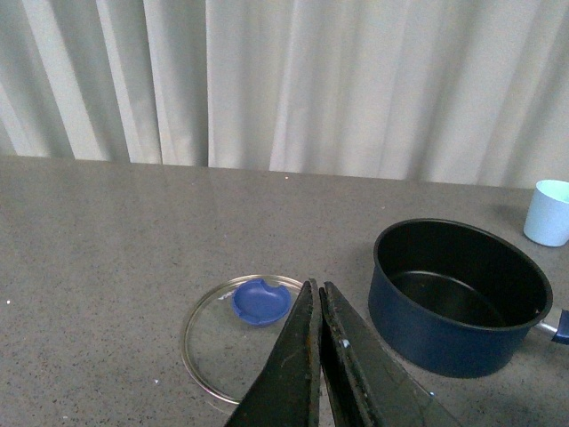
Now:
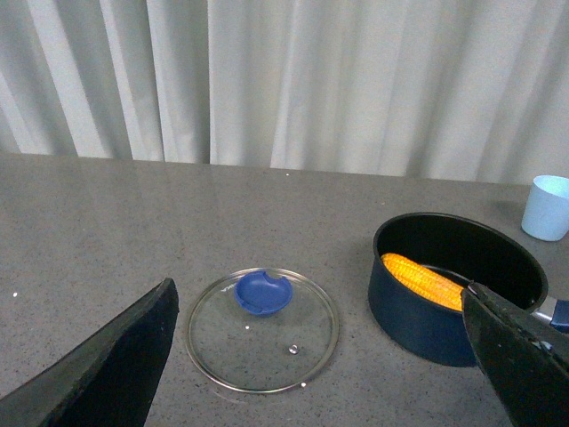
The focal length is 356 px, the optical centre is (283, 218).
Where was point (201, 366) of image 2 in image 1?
[197, 378]
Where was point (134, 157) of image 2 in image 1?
[132, 160]
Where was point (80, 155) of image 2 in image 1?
[77, 157]
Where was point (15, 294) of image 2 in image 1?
[8, 302]
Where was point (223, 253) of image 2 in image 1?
[221, 259]
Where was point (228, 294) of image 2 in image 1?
[226, 303]
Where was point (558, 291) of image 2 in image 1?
[562, 300]
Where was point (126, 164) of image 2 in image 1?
[123, 167]
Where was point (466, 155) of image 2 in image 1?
[467, 158]
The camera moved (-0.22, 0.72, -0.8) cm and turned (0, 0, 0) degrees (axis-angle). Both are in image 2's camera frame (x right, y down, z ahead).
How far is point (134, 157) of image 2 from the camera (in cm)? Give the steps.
Match in image 1: (132, 160)
Lens distortion: small
With the camera's turn undone = (132, 160) rotated by (0, 0, 0) degrees = (132, 160)
Parallax in y = 160 − 157 = 3 px, too small to triangulate
Estimated depth ≈ 76.0 cm
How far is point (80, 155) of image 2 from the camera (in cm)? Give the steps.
Match in image 1: (77, 157)
Lens distortion: small
With the camera's turn undone = (77, 157) rotated by (0, 0, 0) degrees = (77, 157)
Parallax in x = 77 − 80 = -3 px, too small to triangulate
Estimated depth ≈ 77.5 cm
